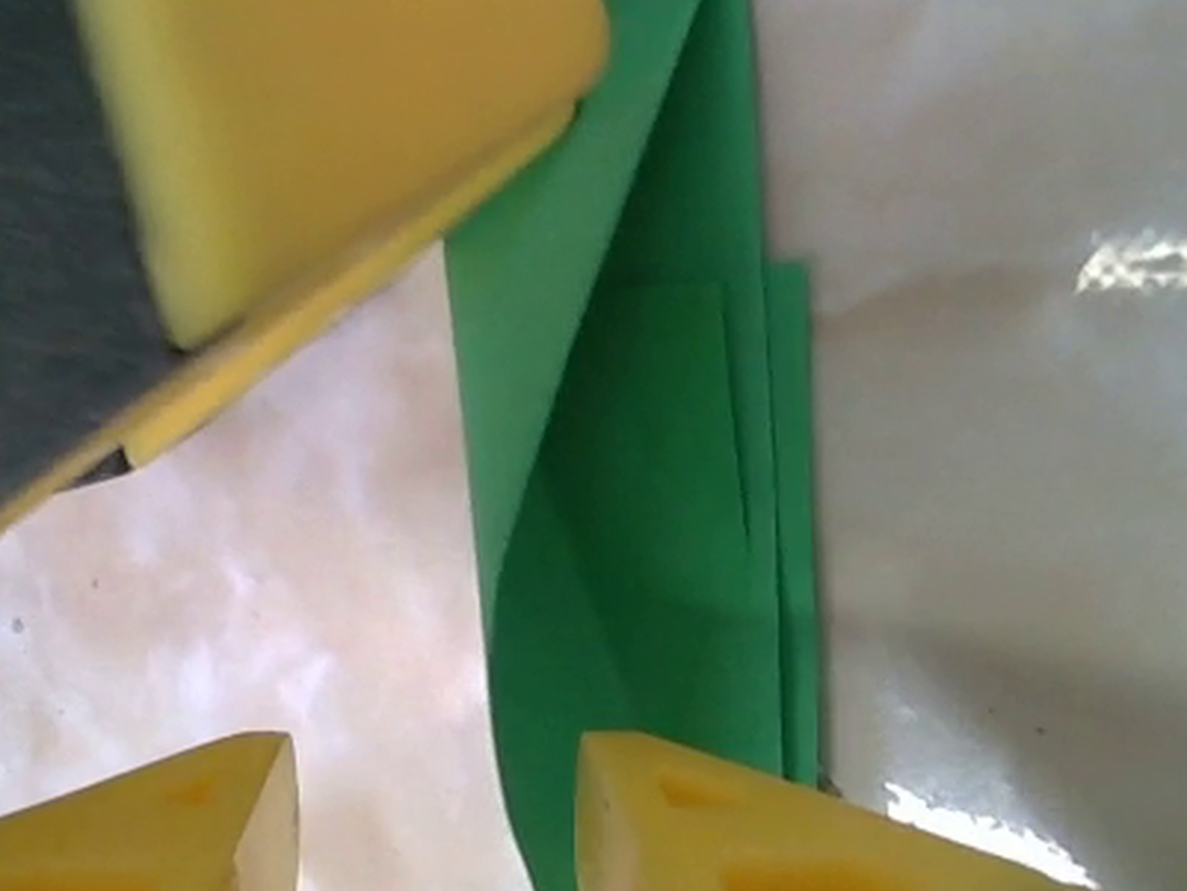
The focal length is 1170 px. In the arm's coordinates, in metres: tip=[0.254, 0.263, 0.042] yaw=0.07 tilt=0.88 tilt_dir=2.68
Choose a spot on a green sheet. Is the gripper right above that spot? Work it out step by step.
Green sheet: pixel (646, 584)
Where the gripper would land: (688, 685)
Offset right in the picture ≈ -0.005 m
Offset up in the picture ≈ 0.009 m
Picture right, in the arm's axes = (cos(yaw), sin(yaw)) = (cos(0.07), sin(0.07)) = (0.998, 0.070)
Picture up, in the arm's axes = (-sin(yaw), cos(yaw)) = (-0.070, 0.998)
Move = offset right * picture right + offset up * picture up = -0.005 * (0.998, 0.070) + 0.009 * (-0.070, 0.998) = (-0.006, 0.009) m
New position = tip + move = (0.254, 0.263) + (-0.006, 0.009) = (0.248, 0.272) m
Distance to move = sqrt((-0.006)^2 + 0.009^2) = 0.011 m
Lined up (within 0.02 m)? 0.011 < 0.02, so yes
